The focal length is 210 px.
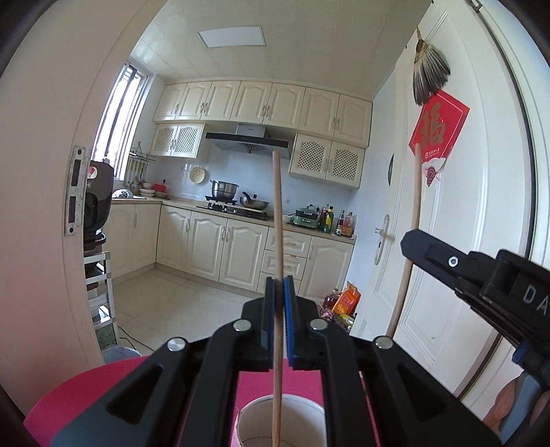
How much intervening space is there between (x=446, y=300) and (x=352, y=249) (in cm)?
168.9

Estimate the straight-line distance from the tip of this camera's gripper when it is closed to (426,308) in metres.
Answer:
0.637

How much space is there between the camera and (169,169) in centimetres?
258.6

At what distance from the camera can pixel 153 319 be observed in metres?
1.314

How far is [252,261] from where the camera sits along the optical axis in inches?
84.92

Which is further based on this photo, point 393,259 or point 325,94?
point 325,94

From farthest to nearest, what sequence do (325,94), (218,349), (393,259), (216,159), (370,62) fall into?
1. (216,159)
2. (325,94)
3. (370,62)
4. (393,259)
5. (218,349)

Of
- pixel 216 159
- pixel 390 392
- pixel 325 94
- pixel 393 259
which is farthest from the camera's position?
pixel 216 159

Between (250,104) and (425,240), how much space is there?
8.204 ft

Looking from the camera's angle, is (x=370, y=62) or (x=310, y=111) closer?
(x=370, y=62)

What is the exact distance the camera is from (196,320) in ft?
4.936

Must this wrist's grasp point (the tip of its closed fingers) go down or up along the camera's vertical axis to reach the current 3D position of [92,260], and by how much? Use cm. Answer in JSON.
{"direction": "down", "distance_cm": 8.0}

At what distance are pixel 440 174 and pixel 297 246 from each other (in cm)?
165.7

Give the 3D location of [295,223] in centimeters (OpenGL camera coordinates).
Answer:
(22.6, 6.9, -226.6)

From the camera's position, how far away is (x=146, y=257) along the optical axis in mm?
2045

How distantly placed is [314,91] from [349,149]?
2.542ft

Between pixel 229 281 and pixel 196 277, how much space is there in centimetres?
39.9

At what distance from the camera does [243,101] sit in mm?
2113

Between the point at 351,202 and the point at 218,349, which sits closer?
the point at 218,349

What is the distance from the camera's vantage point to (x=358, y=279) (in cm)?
171.3

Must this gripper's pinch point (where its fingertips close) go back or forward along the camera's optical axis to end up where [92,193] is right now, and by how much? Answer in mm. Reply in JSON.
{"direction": "forward", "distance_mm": 400}

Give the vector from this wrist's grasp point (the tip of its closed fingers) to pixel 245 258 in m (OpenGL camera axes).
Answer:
(-0.290, -0.255, -2.028)

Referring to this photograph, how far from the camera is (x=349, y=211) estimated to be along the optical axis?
237.7 cm

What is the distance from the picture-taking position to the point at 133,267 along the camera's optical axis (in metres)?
1.826

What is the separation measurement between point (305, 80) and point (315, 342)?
99.31 inches

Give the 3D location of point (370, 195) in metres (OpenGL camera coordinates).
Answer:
(0.878, 0.313, -1.789)

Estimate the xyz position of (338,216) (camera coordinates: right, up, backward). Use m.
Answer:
(0.753, 0.160, -2.421)
